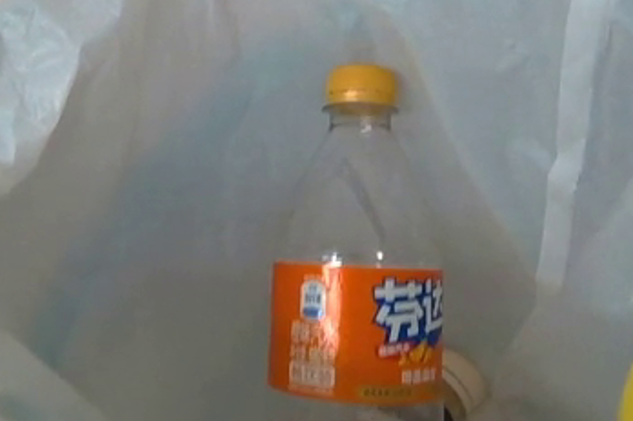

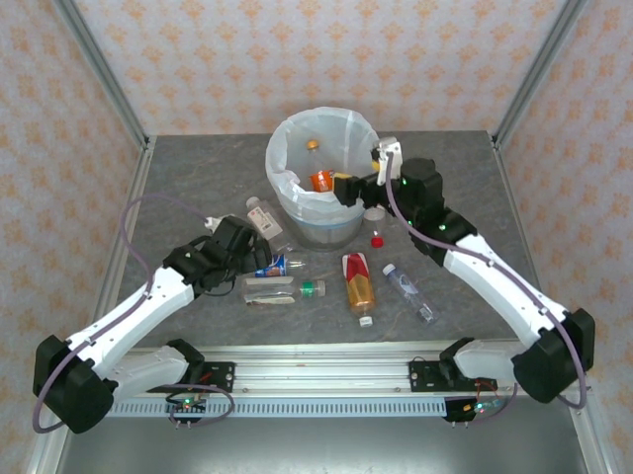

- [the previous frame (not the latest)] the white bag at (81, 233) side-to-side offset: left 75mm
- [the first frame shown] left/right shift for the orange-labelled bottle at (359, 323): right 33mm
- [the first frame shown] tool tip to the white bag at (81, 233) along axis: 168mm
